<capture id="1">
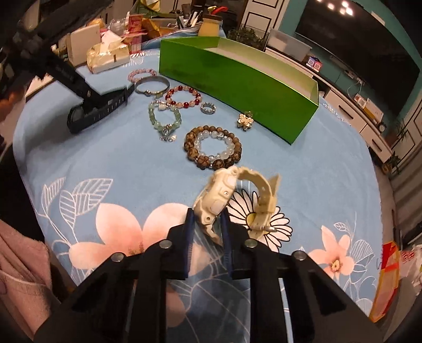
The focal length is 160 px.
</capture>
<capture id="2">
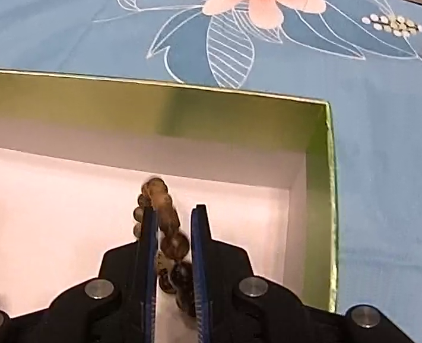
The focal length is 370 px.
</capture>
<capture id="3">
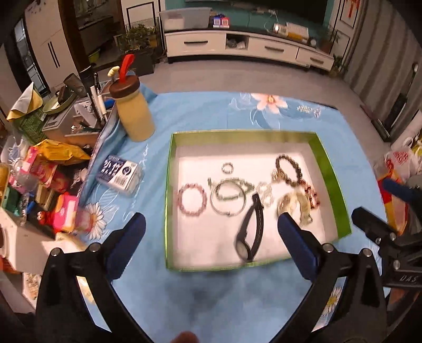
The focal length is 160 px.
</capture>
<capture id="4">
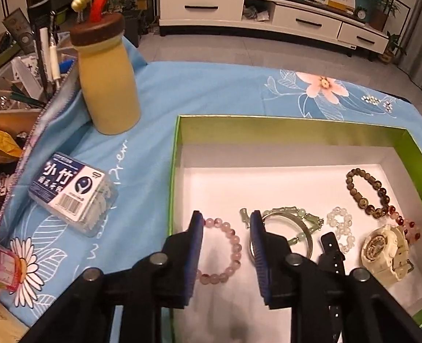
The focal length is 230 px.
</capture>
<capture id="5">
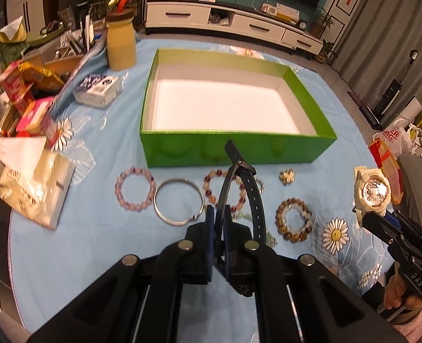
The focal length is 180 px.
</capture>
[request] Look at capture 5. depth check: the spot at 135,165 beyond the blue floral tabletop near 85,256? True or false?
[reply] true
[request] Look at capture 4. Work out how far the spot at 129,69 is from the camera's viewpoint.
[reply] 9.0 inches
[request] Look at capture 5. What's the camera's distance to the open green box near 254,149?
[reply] 8.7 inches
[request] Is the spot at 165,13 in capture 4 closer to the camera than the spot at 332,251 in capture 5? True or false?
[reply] false
